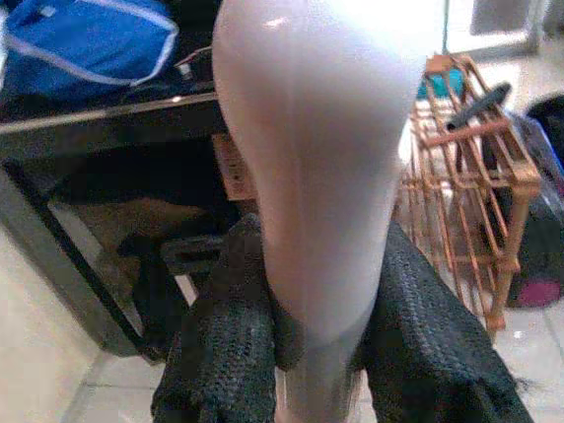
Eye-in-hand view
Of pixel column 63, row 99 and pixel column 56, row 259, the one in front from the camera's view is pixel column 63, row 99.
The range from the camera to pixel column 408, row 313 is 0.061 metres.
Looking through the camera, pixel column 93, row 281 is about 0.913 metres away.
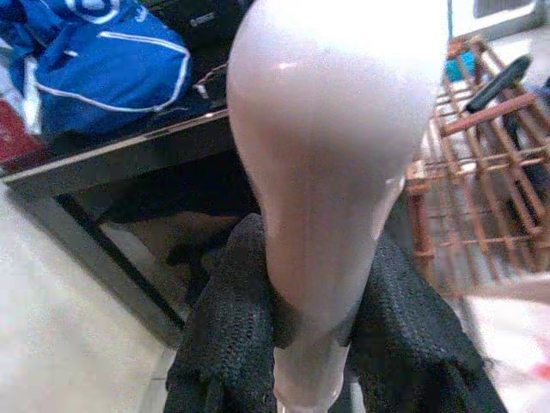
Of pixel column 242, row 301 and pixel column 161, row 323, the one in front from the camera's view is pixel column 242, row 301.
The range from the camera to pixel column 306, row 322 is 0.070 metres.
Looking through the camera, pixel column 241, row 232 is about 0.079 metres away.
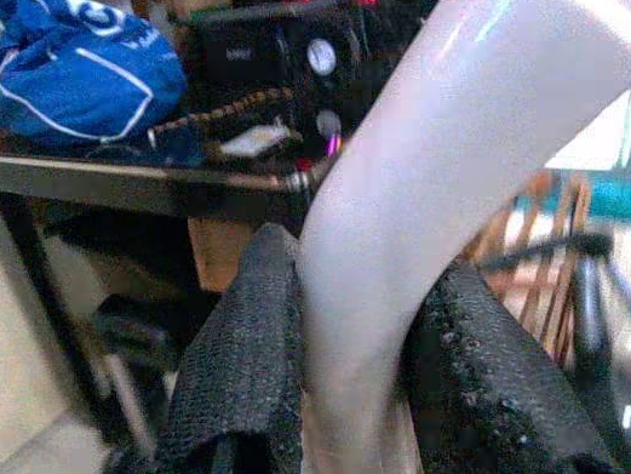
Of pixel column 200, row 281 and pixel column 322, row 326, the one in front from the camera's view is pixel column 322, row 326.
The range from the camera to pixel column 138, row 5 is 1.071 metres.
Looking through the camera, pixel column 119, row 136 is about 0.710 metres away.
